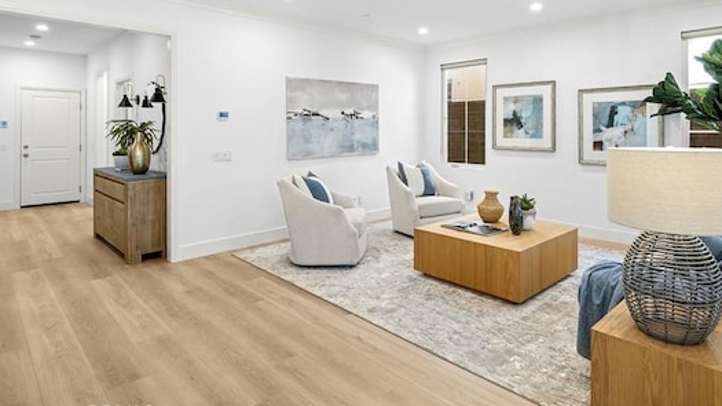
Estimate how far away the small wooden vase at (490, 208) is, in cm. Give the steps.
Edge pixels: (490, 189), (490, 223)
True size ≈ 31.8 cm
Apparent size = 223 − 189 = 34 px
Focal length ≈ 430 px
Distance from the camera = focal length × true size ÷ apparent size = 430 × 31.8 ÷ 34 = 402.2 cm
